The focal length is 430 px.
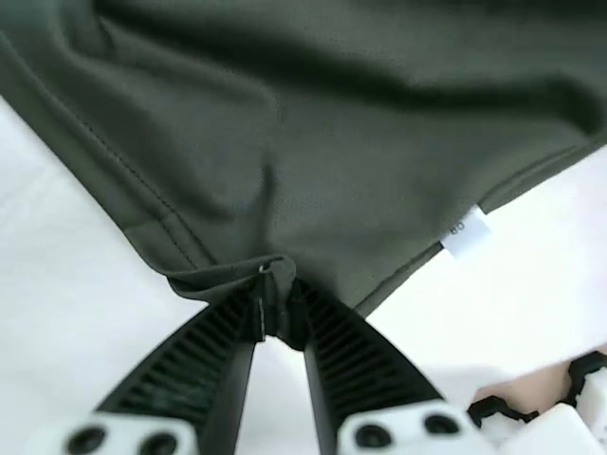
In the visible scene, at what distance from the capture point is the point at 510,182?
16.0cm

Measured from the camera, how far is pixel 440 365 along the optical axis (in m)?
0.210

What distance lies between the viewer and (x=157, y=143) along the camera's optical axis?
0.150m

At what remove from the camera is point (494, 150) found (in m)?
0.156

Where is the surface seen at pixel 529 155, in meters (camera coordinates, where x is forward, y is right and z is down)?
(0.155, 0.082, -0.026)

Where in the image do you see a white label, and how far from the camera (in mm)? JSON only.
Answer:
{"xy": [467, 234], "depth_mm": 179}

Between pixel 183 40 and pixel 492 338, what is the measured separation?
18.4cm

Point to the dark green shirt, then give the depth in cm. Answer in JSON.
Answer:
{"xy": [313, 142], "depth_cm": 15.6}

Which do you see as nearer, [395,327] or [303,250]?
[303,250]

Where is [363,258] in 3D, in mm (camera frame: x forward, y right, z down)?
(166, 24, 12)

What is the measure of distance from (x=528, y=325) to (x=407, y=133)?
0.114 meters

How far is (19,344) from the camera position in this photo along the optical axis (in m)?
0.195

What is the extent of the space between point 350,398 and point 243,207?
0.091m

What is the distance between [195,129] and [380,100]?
66 millimetres

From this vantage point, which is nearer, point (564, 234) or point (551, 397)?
point (564, 234)

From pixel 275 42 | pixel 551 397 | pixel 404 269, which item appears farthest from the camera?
pixel 551 397

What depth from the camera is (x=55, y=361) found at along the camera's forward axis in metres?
0.200

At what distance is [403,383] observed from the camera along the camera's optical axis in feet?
0.284

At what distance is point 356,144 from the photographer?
158 mm
